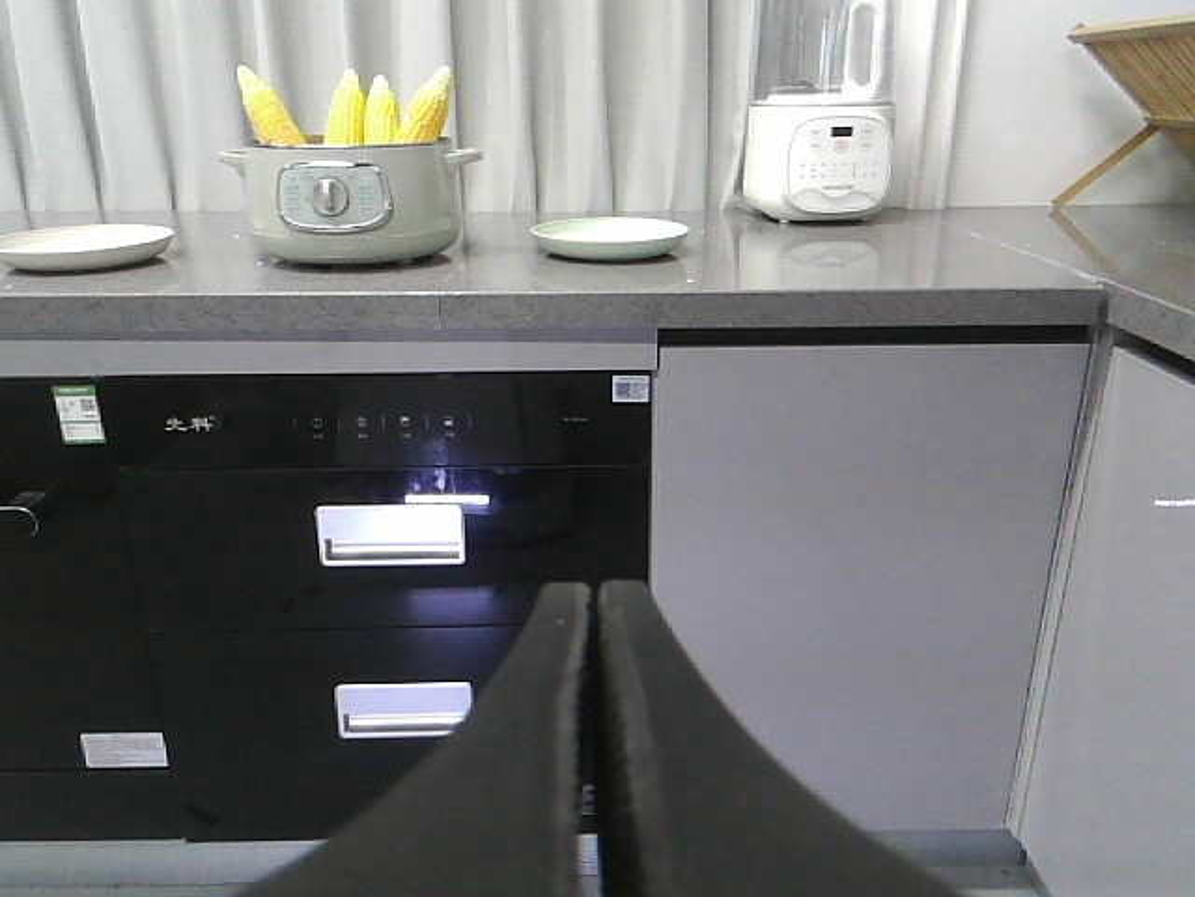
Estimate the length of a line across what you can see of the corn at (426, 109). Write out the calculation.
Actual span ≈ 8.2 cm
Edge pixels: (418, 140), (438, 70)
Span in pixels = √((438 − 418)² + (140 − 70)²) = 73 px
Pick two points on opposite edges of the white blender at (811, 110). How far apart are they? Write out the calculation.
Actual span ≈ 20.2 cm
Edge pixels: (750, 110), (892, 111)
Span in pixels = √((892 − 750)² + (111 − 110)²) = 142 px
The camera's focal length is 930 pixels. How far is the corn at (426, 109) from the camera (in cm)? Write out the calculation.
Distance from the camera = focal length × actual span ÷ span in pixels = 930 × 8.2 ÷ 73 = 104.5 cm
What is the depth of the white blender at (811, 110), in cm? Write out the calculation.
Distance from the camera = focal length × actual span ÷ span in pixels = 930 × 20.2 ÷ 142 = 132.3 cm
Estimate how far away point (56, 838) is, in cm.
120.5
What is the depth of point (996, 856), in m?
1.240
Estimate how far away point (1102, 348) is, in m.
0.976
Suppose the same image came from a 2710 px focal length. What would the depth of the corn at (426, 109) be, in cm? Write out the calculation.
Distance from the camera = focal length × actual span ÷ span in pixels = 2710 × 8.2 ÷ 73 = 304.4 cm
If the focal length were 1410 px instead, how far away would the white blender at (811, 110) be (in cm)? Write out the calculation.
Distance from the camera = focal length × actual span ÷ span in pixels = 1410 × 20.2 ÷ 142 = 200.6 cm
